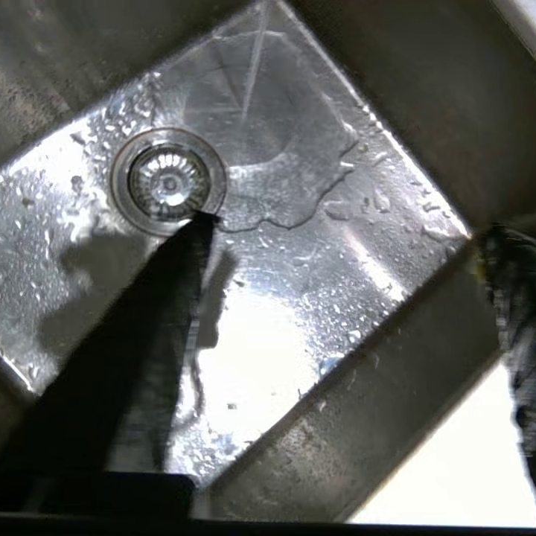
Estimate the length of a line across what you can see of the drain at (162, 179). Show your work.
Real span ≈ 11.9 cm
Opposite edges: (116, 203), (216, 153)
Span in pixels = √((216 - 116)² + (203 - 153)²) = 112 px
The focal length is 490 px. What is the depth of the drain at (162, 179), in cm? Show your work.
Depth = focal length · real span / span in pixels = 490 · 11.9 / 112 = 52.1 cm
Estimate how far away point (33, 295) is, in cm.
46.5
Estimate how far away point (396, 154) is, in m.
0.573
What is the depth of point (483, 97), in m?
0.425
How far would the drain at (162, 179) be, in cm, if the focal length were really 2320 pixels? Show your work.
Depth = focal length · real span / span in pixels = 2320 · 11.9 / 112 = 246.5 cm
